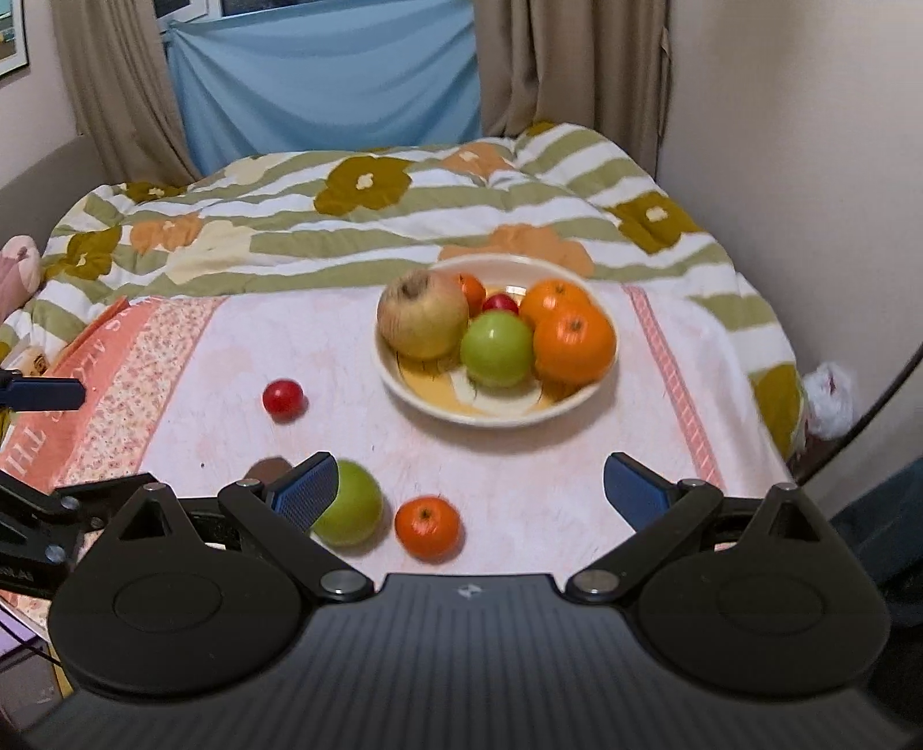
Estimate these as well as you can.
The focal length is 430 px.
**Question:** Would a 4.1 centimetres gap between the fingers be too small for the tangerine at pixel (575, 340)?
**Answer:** yes

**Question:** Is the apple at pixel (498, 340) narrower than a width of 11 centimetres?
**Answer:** yes

